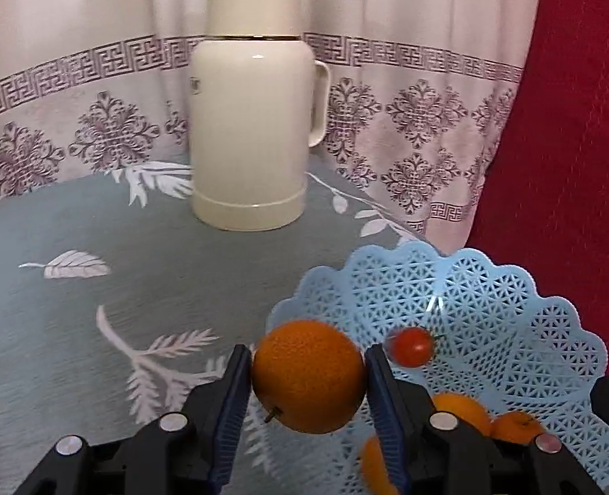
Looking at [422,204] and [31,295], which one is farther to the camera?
[422,204]

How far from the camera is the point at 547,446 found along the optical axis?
5.9 centimetres

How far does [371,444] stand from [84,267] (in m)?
0.27

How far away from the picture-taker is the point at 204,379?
205 millimetres

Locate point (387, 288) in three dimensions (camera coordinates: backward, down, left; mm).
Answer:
(-241, 28, -57)

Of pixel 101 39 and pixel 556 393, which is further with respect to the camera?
pixel 101 39

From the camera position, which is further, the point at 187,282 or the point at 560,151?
the point at 560,151

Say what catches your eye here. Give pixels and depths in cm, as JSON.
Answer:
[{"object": "blue basket", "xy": [511, 304], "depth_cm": 22.4}, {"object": "orange", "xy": [307, 376], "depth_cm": 10.1}]

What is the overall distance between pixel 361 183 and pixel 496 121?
1.566ft

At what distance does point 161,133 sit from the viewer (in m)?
0.48

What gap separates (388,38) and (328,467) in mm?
707

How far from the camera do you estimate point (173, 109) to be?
1.602 feet

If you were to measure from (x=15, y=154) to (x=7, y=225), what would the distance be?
0.474 feet

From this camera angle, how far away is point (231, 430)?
83mm

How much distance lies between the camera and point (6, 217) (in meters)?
0.34

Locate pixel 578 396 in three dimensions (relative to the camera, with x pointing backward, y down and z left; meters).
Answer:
(-0.161, 0.091, -0.173)

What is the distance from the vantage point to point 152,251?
0.31 m

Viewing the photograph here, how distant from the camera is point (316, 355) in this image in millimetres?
104
